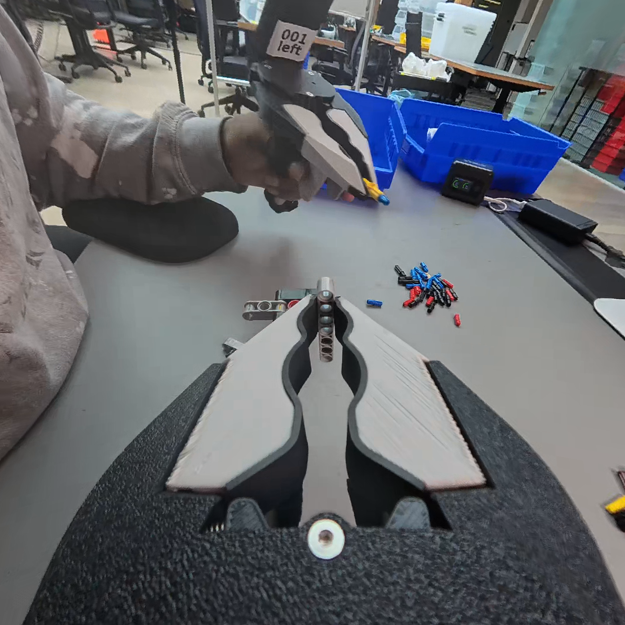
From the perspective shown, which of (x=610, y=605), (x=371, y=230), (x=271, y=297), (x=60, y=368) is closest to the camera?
(x=610, y=605)

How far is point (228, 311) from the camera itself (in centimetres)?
29.9

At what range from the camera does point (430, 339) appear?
302 mm

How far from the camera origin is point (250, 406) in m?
0.08

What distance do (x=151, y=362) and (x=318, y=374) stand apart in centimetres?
12.7

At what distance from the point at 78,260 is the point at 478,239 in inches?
19.91

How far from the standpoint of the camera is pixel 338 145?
0.26 metres

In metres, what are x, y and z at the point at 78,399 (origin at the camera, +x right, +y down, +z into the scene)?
(-0.154, 0.058, 0.219)

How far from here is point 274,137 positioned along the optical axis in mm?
308

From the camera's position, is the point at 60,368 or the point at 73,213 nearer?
the point at 60,368

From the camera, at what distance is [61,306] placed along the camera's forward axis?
24.6cm

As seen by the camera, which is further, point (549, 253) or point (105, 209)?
point (549, 253)

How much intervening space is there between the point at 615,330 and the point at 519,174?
1.402 ft

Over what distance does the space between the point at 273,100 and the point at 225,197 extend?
230mm

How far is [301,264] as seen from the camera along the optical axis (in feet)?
1.23

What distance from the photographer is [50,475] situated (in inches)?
7.19

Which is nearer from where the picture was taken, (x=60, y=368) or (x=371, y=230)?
(x=60, y=368)

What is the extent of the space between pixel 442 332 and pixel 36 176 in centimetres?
45.4

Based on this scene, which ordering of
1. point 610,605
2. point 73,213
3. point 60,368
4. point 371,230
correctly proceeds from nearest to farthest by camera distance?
point 610,605, point 60,368, point 73,213, point 371,230

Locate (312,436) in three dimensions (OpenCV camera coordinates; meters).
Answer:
(0.001, 0.085, 0.216)

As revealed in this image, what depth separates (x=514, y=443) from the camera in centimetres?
6.8

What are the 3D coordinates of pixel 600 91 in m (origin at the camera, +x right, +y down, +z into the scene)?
(3.576, -2.720, 3.967)

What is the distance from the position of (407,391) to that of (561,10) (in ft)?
22.39
